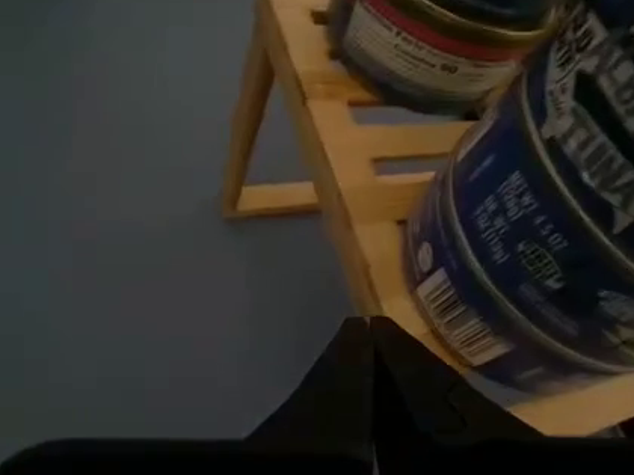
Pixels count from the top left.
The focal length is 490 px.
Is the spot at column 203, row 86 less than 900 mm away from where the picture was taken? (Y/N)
Y
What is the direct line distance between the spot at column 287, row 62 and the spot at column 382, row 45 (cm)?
4.0 cm
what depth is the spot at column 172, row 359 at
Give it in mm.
289 mm
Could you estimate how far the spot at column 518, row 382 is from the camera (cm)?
14.1 cm
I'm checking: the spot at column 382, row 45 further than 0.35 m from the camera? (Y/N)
N
